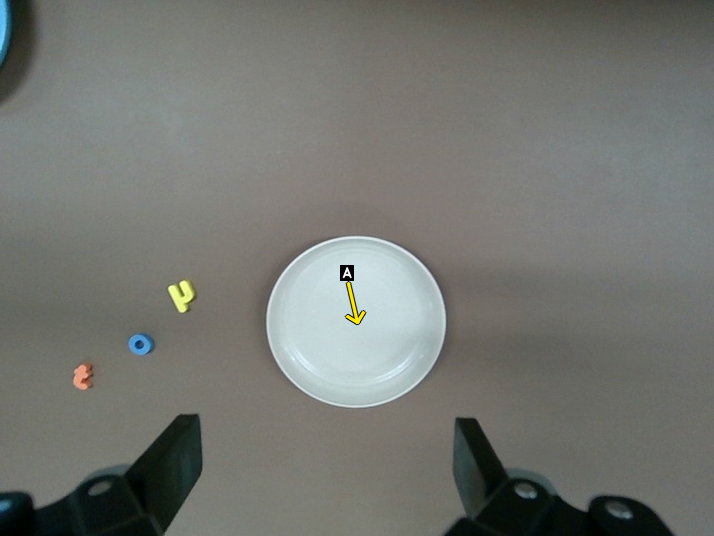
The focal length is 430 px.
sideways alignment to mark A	right 1 cm
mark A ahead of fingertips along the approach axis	33 cm
